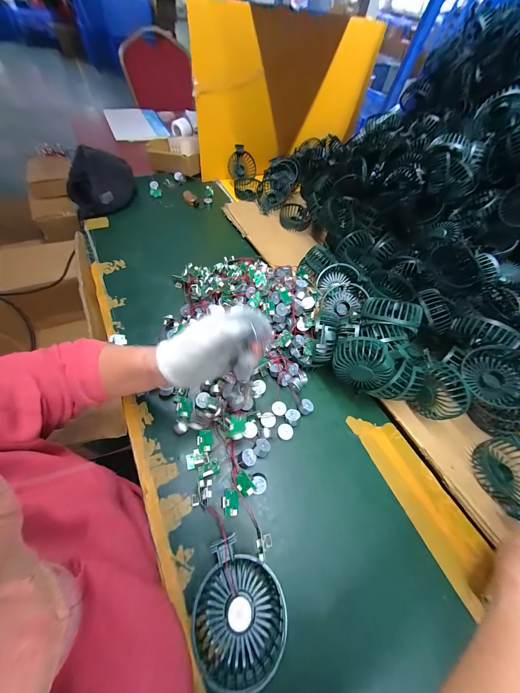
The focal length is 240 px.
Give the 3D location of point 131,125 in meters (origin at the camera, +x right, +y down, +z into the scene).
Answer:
(-0.590, -1.013, 1.107)

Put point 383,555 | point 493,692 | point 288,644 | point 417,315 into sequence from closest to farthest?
point 493,692
point 288,644
point 383,555
point 417,315

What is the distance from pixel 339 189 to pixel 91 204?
64.9 centimetres

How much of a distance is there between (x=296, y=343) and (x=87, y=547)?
14.23 inches

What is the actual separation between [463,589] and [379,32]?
3.997 ft

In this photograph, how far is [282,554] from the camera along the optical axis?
30.3 centimetres

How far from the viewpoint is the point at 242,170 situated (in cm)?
77.8

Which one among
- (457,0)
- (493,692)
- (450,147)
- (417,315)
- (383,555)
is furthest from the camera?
(457,0)

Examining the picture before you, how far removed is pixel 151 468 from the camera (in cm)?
33.0

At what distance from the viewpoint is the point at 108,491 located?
28.2 cm

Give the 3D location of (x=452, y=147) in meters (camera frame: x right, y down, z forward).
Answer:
(0.446, -0.460, 0.559)

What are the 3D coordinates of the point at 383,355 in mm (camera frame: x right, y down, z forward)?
(171, 13, 336)

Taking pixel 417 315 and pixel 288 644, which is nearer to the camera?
pixel 288 644

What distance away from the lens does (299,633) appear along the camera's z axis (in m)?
0.268

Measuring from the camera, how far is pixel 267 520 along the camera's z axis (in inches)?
12.59

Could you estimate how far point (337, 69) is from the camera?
0.697 metres

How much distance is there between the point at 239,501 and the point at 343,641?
0.595ft

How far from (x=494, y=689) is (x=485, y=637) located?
0.032m

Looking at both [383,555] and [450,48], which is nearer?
[383,555]

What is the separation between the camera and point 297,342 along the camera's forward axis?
430 millimetres

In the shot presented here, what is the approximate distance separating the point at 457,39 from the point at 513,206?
560 millimetres

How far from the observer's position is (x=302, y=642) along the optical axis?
10.47 inches

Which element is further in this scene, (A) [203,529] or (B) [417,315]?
(B) [417,315]
